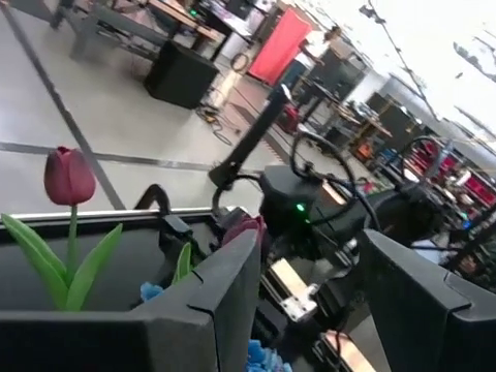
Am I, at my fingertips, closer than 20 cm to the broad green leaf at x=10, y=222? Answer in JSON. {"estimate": false}
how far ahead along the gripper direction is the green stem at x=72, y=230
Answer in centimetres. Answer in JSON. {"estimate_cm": 15.8}
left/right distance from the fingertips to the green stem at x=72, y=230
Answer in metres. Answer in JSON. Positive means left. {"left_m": 0.191}
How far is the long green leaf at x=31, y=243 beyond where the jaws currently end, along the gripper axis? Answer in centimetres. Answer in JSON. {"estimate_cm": 14.1}
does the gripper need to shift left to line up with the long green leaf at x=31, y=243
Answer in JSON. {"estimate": true}
